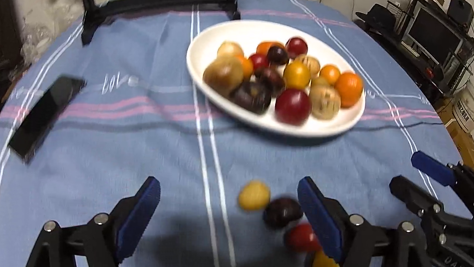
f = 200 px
Operator: Could you estimate how far the dark fruit @ column 283, row 210 is from the camera in millimetres? Leave out the unit.
Robot: 145
Operator: Could you estimate how far the white plate is from the camera in millimetres? Leave out the unit.
Robot: 321
Operator: Could you estimate how far the glossy dark plum @ column 277, row 56 is from the camera in millimetres? Leave out the unit.
Robot: 237
Operator: Could you estimate how far the small yellow fruit @ column 254, row 196 is from the camera in millimetres? Leave out the unit.
Robot: 153
Operator: Could you estimate how far the black stand @ column 225, row 1 is from the camera in millimetres? Leave out the unit.
Robot: 411
Operator: Is the small yellow fruit @ column 254, row 196 small enough across to fit a 60 mm opening? True or false?
Robot: True
